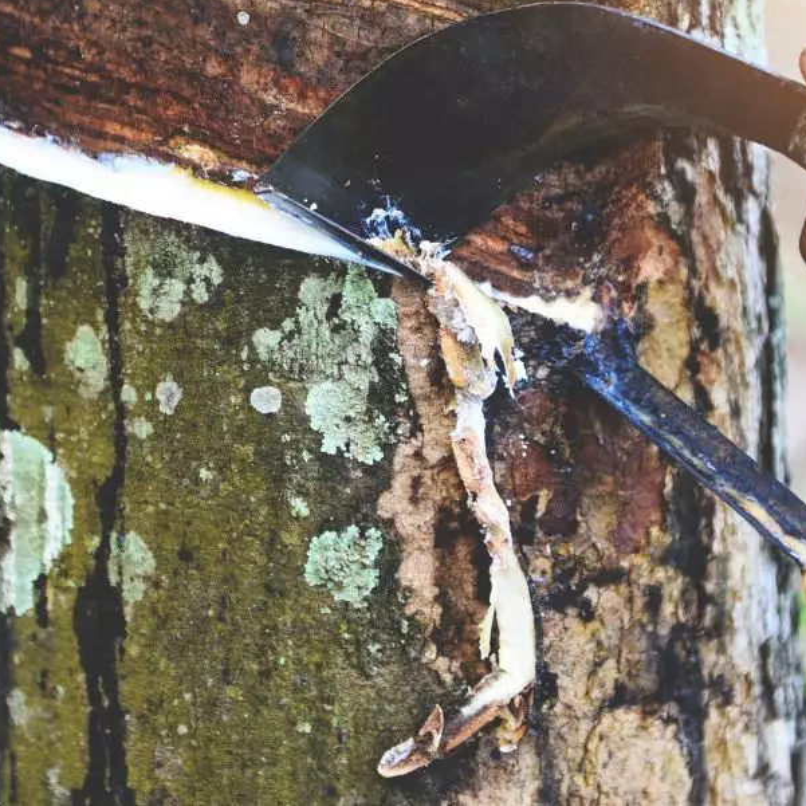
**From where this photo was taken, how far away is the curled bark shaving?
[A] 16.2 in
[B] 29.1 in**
A

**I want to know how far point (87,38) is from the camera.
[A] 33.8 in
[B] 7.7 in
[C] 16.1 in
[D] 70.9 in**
C

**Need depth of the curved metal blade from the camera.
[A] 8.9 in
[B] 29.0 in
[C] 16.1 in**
C

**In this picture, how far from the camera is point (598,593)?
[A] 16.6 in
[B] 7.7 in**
A

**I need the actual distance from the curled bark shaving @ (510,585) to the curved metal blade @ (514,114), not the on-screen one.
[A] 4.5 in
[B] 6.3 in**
A

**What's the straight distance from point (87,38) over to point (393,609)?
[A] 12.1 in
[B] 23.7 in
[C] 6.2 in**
C

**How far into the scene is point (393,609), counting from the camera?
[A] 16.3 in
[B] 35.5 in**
A

